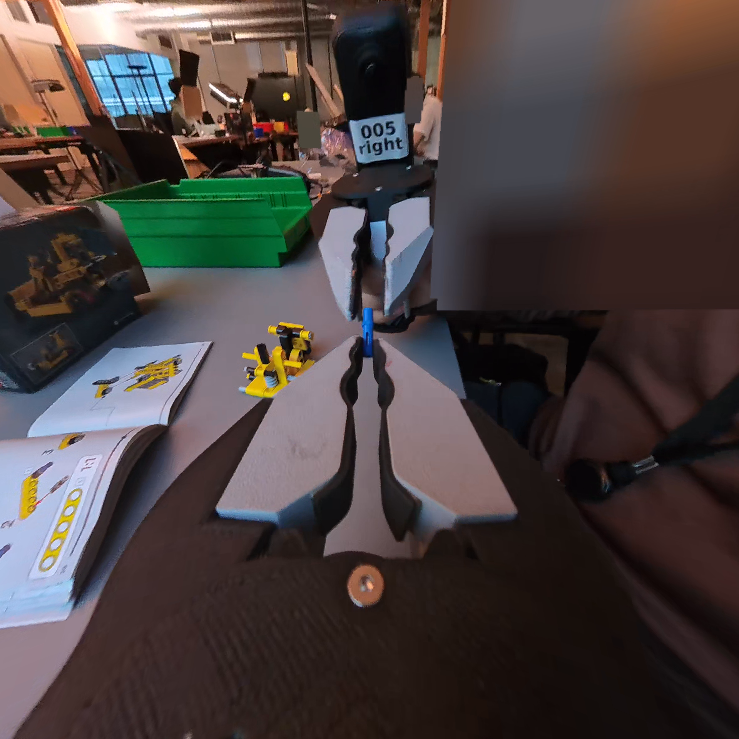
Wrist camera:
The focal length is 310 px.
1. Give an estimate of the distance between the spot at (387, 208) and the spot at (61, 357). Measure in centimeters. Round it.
That's roughly 33 centimeters.
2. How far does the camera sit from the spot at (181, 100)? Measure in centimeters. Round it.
About 274 centimeters.
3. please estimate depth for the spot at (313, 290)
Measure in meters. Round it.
Close to 0.43 meters.
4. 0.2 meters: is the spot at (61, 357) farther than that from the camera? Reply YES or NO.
YES.
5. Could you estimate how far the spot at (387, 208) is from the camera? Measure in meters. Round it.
That's 0.21 meters.
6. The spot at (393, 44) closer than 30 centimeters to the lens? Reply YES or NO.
YES.
